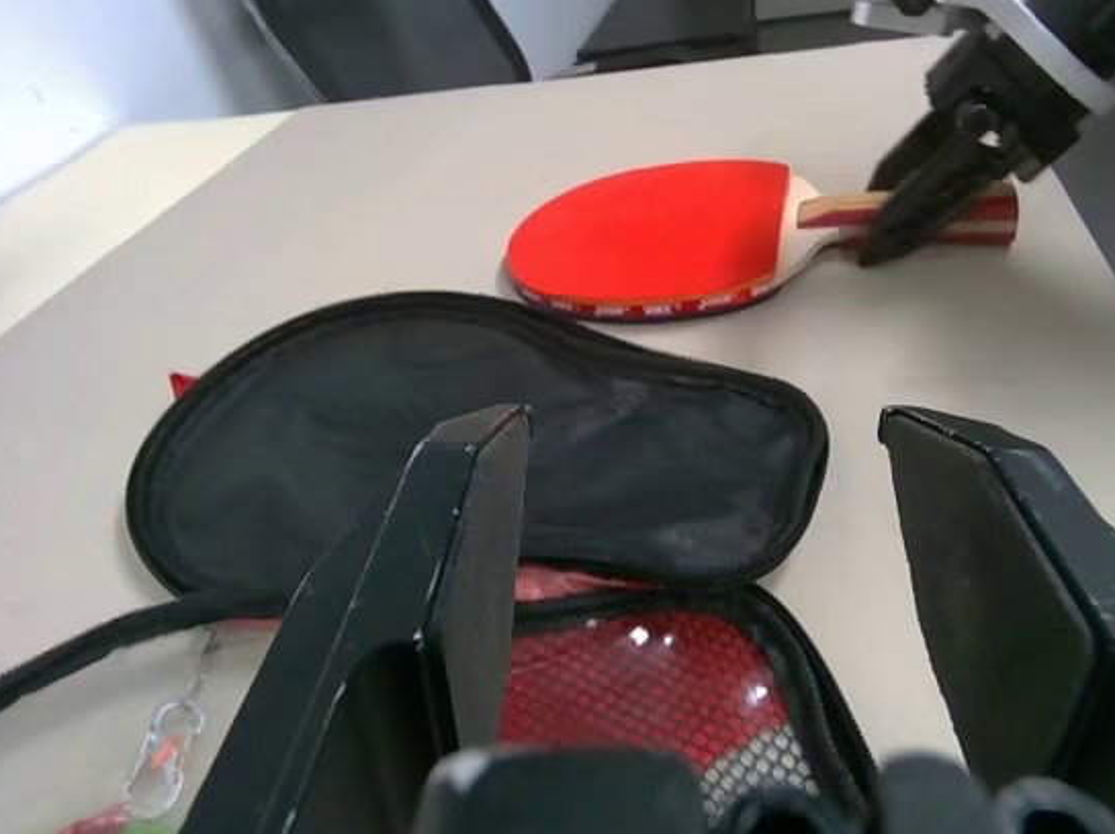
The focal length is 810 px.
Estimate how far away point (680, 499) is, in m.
0.26
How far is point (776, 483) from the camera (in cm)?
26.2
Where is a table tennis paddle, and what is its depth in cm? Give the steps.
Pixel: (686, 238)
Edges: (509, 260), (872, 217)
Span in the image = sqrt((872 - 509)^2 + (260 - 217)^2) = 366 px
Actual span ≈ 17.7 cm
Distance from the camera = focal length * actual span / span in the image = 810 * 17.7 / 366 = 39.2 cm
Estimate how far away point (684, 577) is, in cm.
22.4
